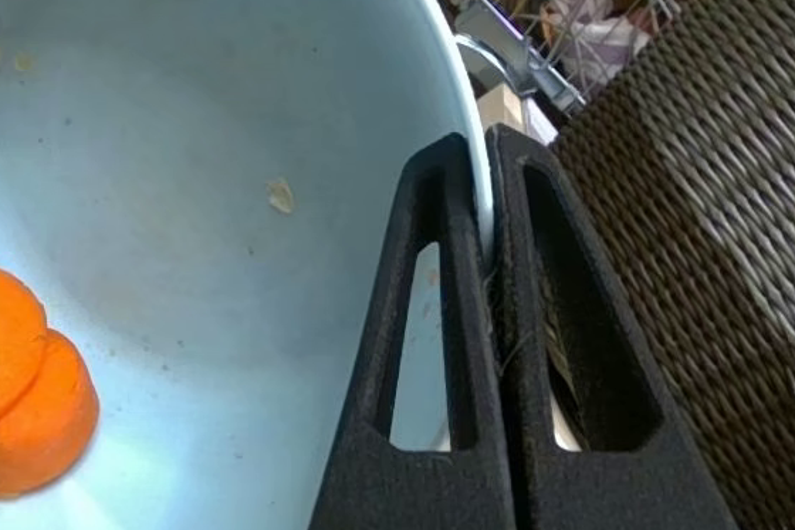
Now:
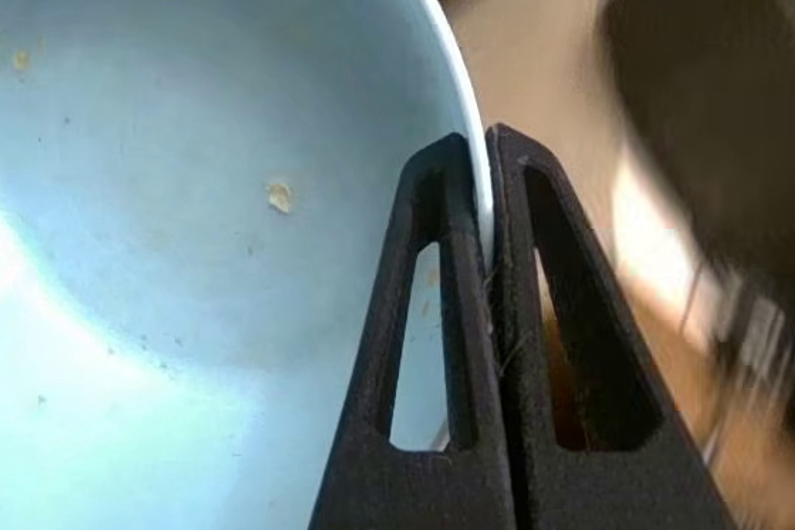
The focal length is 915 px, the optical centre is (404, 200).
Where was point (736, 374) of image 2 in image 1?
out of view
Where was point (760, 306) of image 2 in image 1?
hidden
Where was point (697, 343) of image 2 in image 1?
out of view
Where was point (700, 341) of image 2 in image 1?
out of view
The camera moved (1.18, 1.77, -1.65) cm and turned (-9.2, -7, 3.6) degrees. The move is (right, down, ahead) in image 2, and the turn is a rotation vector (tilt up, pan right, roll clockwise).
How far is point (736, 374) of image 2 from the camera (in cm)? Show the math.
In image 1: out of view, so can't triangulate
Depth by eye ≈ 61.1 cm
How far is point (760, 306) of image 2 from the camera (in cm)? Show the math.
In image 1: hidden, so can't triangulate
Depth by eye ≈ 65.4 cm
